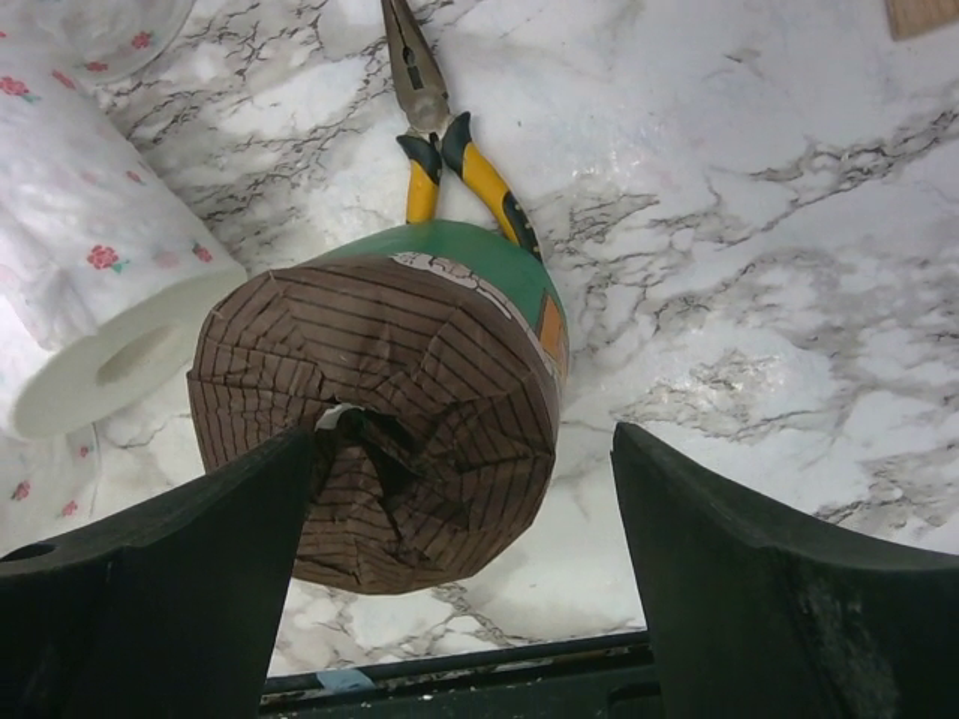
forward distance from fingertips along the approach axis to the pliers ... 6.3 inches
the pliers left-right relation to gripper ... left
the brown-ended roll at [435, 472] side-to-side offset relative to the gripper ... left: 0.3 inches
